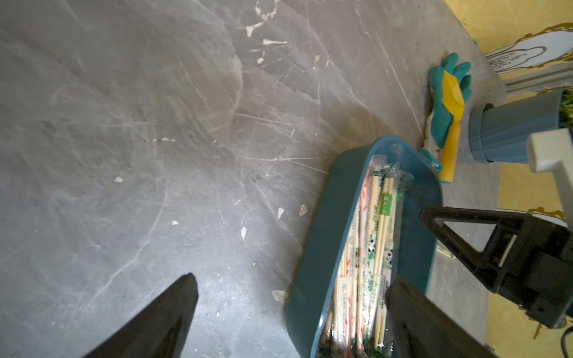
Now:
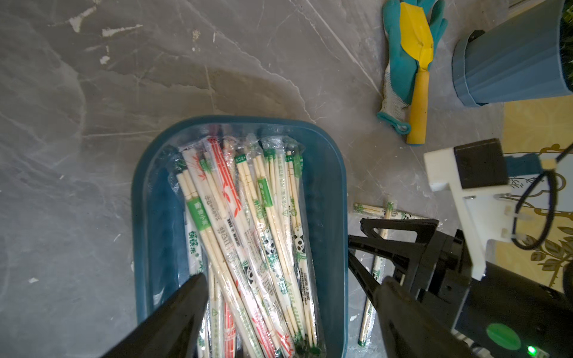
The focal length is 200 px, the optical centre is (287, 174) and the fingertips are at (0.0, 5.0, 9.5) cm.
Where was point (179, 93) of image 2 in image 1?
[299, 98]
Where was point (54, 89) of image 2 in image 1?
[226, 72]
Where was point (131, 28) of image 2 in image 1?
[280, 42]
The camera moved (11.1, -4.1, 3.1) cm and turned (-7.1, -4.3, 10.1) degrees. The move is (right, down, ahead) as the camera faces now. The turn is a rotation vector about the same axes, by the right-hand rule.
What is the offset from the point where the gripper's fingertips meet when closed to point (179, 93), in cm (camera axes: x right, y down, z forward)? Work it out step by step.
In image 1: (299, 98)
Lens distortion: small
With the camera's turn undone = (299, 98) rotated by (7.1, 4.3, -10.1) degrees = (299, 65)
Parallax in x = 299 - 179 = 120 px
Pixels from centre = 299 - 287 = 12 px
Depth = (focal length · move right - pixels from centre · move ahead) / parallax = (200 · 11.1 - 12 · 3.1) / 120 = (2220 - 37.2) / 120 = 2182.8 / 120 = 18.2 cm
Right of the camera ≈ -9.8 cm
Down from the camera ≈ -6.9 cm
From the fingertips = (right, down, depth) - fingertips = (-9.8, -6.9, 18.2) - (0.0, 5.0, 9.5) = (-9.8, -11.9, 8.7) cm
Would closing now pinch that exact spot? no
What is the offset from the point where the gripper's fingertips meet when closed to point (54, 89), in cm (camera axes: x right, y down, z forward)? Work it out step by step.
In image 1: (226, 72)
Lens distortion: small
With the camera's turn undone = (226, 72) rotated by (7.1, 4.3, -10.1) degrees = (219, 54)
Parallax in x = 219 - 54 = 165 px
Pixels from centre = 219 - 287 = -68 px
Depth = (focal length · move right - pixels from centre · move ahead) / parallax = (200 · 11.1 - (-68) · 3.1) / 165 = (2220 - (-210.8)) / 165 = 2430.8 / 165 = 14.7 cm
Right of the camera ≈ -17.2 cm
Down from the camera ≈ -5.9 cm
From the fingertips = (right, down, depth) - fingertips = (-17.2, -5.9, 14.7) - (0.0, 5.0, 9.5) = (-17.2, -10.9, 5.2) cm
Would closing now pinch that exact spot? no
